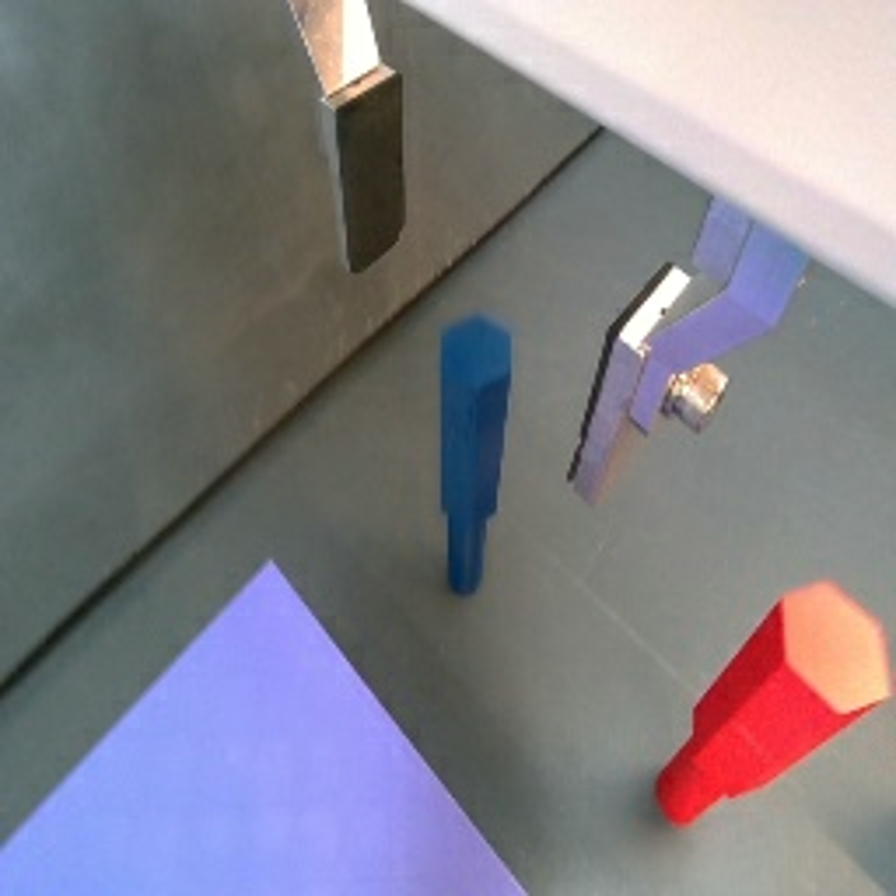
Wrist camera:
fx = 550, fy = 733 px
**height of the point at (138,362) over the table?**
1.8 inches.

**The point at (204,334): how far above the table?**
1.6 inches.

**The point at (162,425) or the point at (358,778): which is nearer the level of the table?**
The point at (162,425).

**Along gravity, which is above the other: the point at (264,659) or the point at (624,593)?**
The point at (264,659).

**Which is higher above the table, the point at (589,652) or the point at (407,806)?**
The point at (407,806).

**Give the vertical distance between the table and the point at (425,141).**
1.9 inches.

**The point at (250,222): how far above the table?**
2.3 inches.

